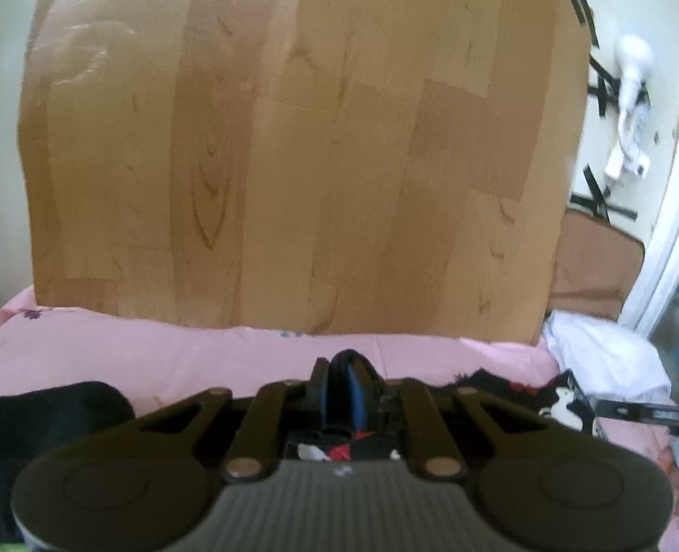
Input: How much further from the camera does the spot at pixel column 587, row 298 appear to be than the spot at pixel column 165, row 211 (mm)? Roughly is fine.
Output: 142
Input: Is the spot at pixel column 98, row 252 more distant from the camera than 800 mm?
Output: Nope
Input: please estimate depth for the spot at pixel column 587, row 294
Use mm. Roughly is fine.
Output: 489
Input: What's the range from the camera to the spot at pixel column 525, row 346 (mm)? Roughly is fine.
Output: 449
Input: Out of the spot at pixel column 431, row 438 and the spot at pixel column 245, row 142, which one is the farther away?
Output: spot at pixel column 245, row 142
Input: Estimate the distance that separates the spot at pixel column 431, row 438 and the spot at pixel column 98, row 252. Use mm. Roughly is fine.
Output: 443
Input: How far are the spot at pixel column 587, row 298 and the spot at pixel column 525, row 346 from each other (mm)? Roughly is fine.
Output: 189
